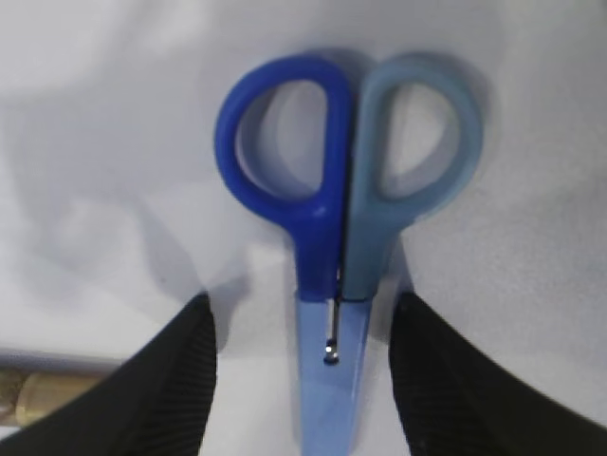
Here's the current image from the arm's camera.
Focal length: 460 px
(1) Which of the surface at (x=390, y=343) or the surface at (x=533, y=143) is the shorter distance from the camera?
Solution: the surface at (x=533, y=143)
(2) Which of the surface at (x=12, y=16) or the surface at (x=480, y=287) is the shorter distance from the camera?
Solution: the surface at (x=12, y=16)
(3) Estimate how far from the lens the blue scissors @ (x=343, y=256) is.
Solution: 4.2 inches
(4) For this image, determine the depth of the surface at (x=51, y=160).
Solution: 3.9 inches
(5) What distance separates the surface at (x=203, y=360) from the camera?
Solution: 4.1 inches
